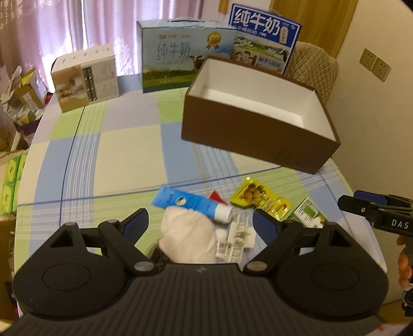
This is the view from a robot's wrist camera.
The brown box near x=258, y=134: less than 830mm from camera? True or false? True.
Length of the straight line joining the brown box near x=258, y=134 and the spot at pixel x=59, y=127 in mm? Looks like 490mm.
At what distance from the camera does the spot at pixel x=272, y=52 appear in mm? Its depth is about 522mm.
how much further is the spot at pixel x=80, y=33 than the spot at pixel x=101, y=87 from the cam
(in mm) I'd say 449mm.
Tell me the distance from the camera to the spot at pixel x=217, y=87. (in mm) I'd estimate 565mm.
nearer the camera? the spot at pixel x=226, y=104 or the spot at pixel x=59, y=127 The spot at pixel x=226, y=104, it seems.
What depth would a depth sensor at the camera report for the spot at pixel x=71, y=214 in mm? The camera is 286mm from the spot at pixel x=71, y=214.
